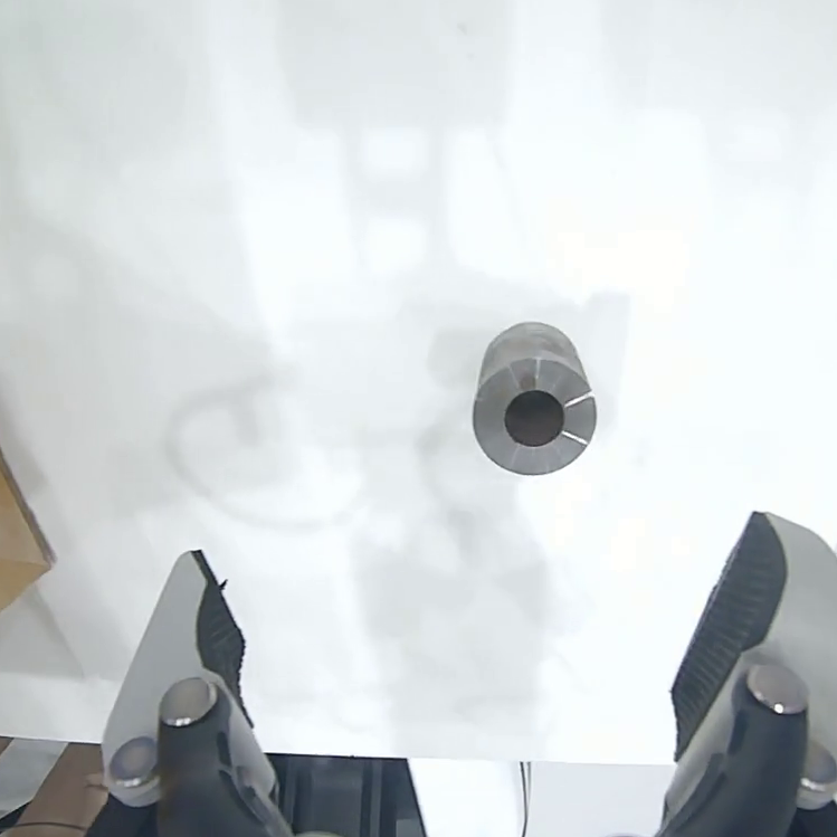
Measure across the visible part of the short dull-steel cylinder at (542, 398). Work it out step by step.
Actual size ≈ 3.5 cm
Opposite edges: (475, 398), (593, 398)
Apparent size = 593 - 475 = 118 px
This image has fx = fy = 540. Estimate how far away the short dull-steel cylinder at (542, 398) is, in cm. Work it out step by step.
Depth = focal length · actual size / apparent size = 540 · 3.5 / 118 = 16.0 cm
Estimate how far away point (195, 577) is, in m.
0.10
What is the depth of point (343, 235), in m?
0.19
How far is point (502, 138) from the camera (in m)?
0.17
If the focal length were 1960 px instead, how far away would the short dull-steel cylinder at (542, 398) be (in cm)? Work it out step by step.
Depth = focal length · actual size / apparent size = 1960 · 3.5 / 118 = 58.1 cm
